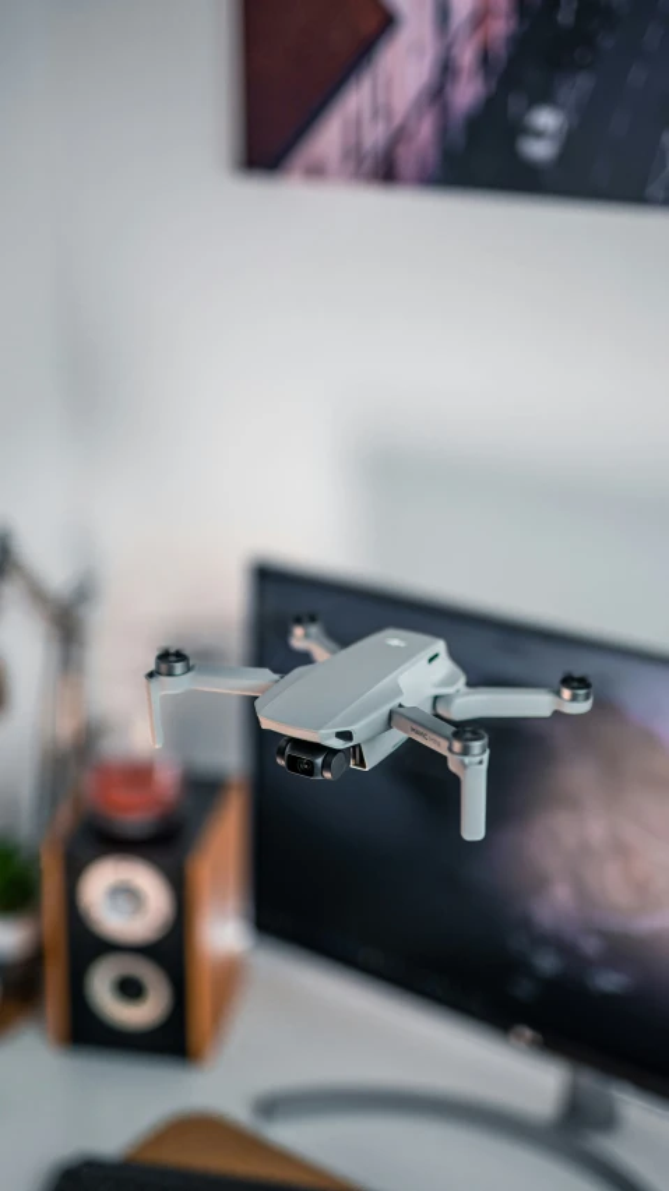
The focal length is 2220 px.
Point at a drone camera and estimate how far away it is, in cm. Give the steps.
Position in the image: (312, 760)
Edges: (277, 751), (349, 765)
Apparent size = sqrt((349 - 277)**2 + (765 - 751)**2) = 73 px
Physical size ~ 3.7 cm
Distance = focal length * physical size / apparent size = 2220 * 3.7 / 73 = 112.5 cm
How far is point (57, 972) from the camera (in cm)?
160.4
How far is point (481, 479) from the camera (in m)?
1.57
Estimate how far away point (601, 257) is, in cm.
147.0
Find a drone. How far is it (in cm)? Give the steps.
Position in the image: (372, 707)
Edges: (145, 677), (585, 711)
Apparent size = sqrt((585 - 145)**2 + (711 - 677)**2) = 441 px
Physical size ~ 22.5 cm
Distance = focal length * physical size / apparent size = 2220 * 22.5 / 441 = 113.3 cm
